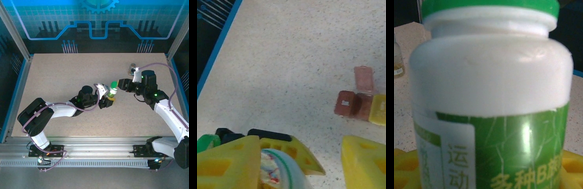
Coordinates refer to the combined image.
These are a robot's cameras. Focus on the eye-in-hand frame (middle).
Move the end effector until it points at the bottle @ (x=281, y=176) — how far in each direction, sideways and vertical, in inches? Tell me briefly.
Just 0.4 in to the left and 1.1 in down.

what depth is the bottle @ (x=281, y=176) at
(in inches) Tell me briefly.
It's 4.4 in away.

